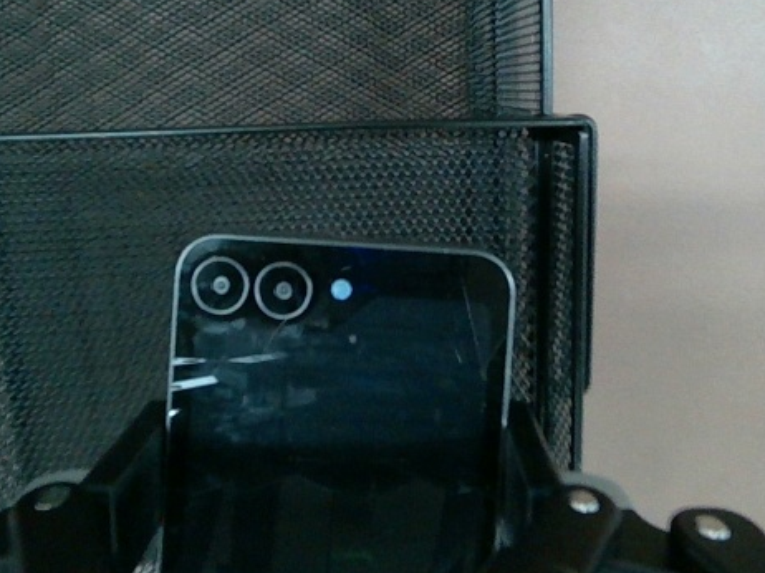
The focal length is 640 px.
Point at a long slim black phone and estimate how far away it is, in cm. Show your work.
Location: (338, 388)
Opposite edges: (167, 409), (503, 425)
Size in pixels = √((503 - 167)² + (425 - 409)²) = 336 px
True size ≈ 7.3 cm
Depth = focal length · true size / size in pixels = 640 · 7.3 / 336 = 13.9 cm
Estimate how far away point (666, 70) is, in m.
0.32
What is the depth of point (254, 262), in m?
0.14
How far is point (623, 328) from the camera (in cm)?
33.9
